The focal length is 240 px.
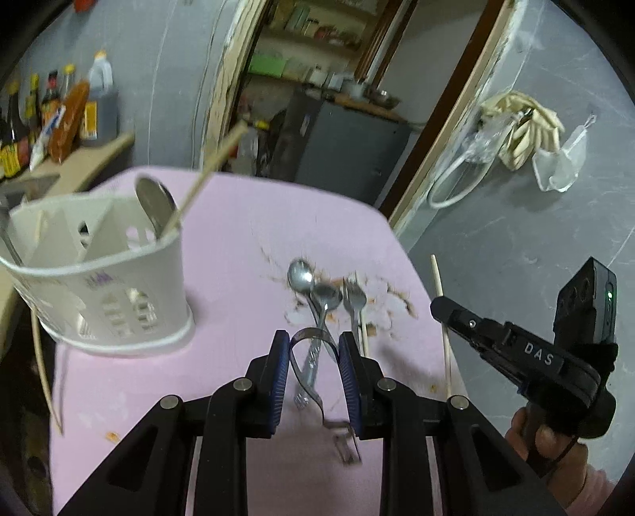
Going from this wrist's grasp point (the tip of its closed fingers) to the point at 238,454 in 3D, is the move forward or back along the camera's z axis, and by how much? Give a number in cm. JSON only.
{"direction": "back", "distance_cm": 8.3}

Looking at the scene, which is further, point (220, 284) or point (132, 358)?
point (220, 284)

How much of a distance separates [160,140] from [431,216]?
98.0 centimetres

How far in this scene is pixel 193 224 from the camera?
29.5 centimetres

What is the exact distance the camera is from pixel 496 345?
0.380 feet

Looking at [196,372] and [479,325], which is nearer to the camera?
[479,325]

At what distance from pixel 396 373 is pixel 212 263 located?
0.824ft

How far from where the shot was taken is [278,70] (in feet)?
3.899

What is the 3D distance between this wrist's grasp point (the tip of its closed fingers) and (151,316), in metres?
0.119

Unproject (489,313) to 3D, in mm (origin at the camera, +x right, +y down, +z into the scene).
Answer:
(564, 118, 634)

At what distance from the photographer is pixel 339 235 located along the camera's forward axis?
392 mm

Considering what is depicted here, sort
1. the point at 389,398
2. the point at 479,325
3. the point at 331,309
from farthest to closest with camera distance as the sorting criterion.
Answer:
the point at 331,309
the point at 479,325
the point at 389,398

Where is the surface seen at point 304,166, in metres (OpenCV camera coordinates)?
(-0.039, -0.496, 1.026)

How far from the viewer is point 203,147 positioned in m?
0.548

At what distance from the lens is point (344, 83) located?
3.379 ft

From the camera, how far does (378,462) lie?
177mm

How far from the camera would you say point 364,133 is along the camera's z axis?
0.953 meters

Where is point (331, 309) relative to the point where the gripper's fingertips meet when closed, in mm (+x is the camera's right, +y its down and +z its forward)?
(21, 5, 160)

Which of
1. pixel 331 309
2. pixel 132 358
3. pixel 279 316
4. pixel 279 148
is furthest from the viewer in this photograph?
pixel 279 148

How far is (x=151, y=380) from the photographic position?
167 mm

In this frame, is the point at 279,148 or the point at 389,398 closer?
the point at 389,398

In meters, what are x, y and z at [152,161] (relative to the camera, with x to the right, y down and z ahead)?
(-0.450, -0.321, 0.518)

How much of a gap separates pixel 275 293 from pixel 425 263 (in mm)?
824

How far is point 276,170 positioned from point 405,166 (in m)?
0.818

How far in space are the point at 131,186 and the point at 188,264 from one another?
0.159 meters

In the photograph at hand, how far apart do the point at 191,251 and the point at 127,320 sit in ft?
0.499

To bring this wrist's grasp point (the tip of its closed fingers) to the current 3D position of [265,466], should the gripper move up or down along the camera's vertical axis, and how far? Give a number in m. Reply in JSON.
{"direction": "down", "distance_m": 0.122}
